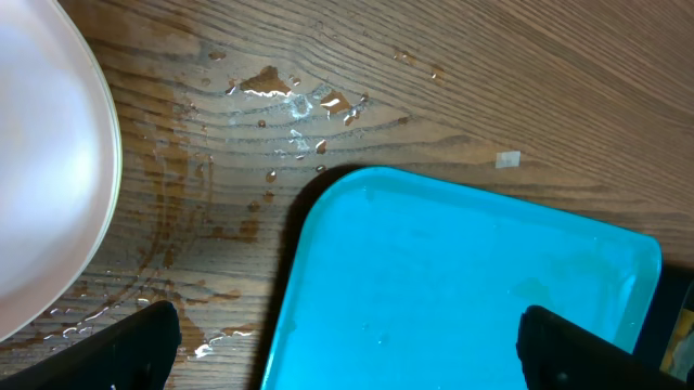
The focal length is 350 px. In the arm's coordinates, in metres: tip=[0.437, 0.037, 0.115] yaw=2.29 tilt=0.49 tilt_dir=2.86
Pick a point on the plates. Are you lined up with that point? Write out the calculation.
Plates: at (43, 163)
Where the gripper would land: (261, 215)
Gap right in the image ≈ -0.094 m
Gap up in the image ≈ 0.035 m
Image right, in the arm's axes = (cos(yaw), sin(yaw)) = (cos(2.29), sin(2.29)) = (-0.659, 0.752)
Image up, in the arm's axes = (-sin(yaw), cos(yaw)) = (-0.752, -0.659)
Move = gap right × image right + gap up × image up = -0.094 × (-0.659, 0.752) + 0.035 × (-0.752, -0.659) = (0.036, -0.094) m
Goal = tip + move = (0.437, 0.037) + (0.036, -0.094) = (0.473, -0.057) m
Distance to move = √(0.036² + (-0.094)²) = 0.101 m
Lined up (within 0.02 m)? 0.101 ≥ 0.02, so no
